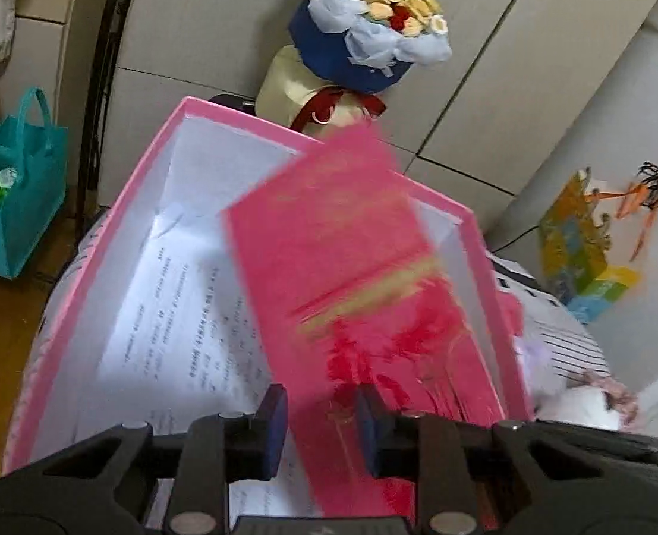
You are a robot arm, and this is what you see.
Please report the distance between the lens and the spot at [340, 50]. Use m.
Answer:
0.574 m
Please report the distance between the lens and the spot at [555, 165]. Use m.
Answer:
1.055 m
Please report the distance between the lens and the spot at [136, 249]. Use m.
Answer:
0.252 m
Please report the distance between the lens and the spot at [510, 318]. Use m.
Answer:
0.378 m
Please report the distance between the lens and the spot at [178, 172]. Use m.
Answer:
0.277 m
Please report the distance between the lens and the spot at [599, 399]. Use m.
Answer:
0.300 m
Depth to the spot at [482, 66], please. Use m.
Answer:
0.868 m
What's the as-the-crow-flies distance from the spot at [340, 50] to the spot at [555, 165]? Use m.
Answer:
0.758 m
